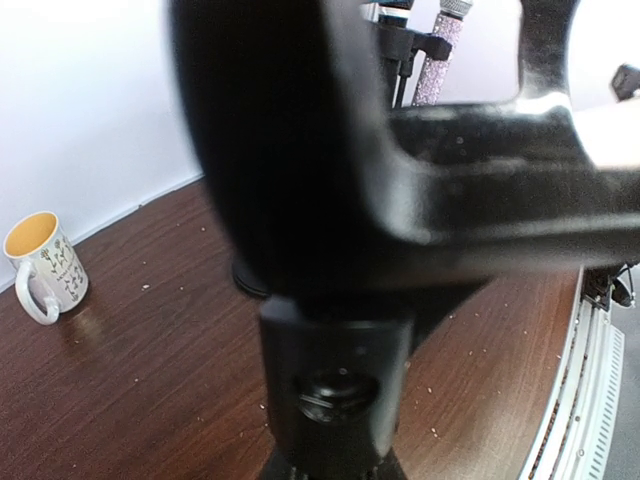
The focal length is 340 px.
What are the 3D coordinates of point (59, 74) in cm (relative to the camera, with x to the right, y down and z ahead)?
(-38.5, -25.1, 32.9)

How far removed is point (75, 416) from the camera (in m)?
0.28

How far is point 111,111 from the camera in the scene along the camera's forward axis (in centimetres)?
43.4

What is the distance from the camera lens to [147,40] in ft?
1.35

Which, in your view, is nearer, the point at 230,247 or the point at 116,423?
the point at 116,423

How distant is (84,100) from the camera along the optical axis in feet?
1.26

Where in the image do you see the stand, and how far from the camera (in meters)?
(335, 385), 0.053 meters

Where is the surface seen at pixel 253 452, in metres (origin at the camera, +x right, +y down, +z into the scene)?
(-0.077, 0.206, 0.295)

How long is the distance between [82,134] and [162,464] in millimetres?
478

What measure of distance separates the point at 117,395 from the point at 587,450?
592 millimetres

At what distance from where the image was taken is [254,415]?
0.33 metres

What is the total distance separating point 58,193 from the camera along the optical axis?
1.382ft

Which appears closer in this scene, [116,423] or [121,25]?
[116,423]

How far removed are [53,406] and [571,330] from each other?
2.454 feet

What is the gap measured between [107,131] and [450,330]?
60.9 cm

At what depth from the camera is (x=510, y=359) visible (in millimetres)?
402

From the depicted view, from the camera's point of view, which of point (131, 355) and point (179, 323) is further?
point (179, 323)

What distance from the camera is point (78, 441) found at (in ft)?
0.85
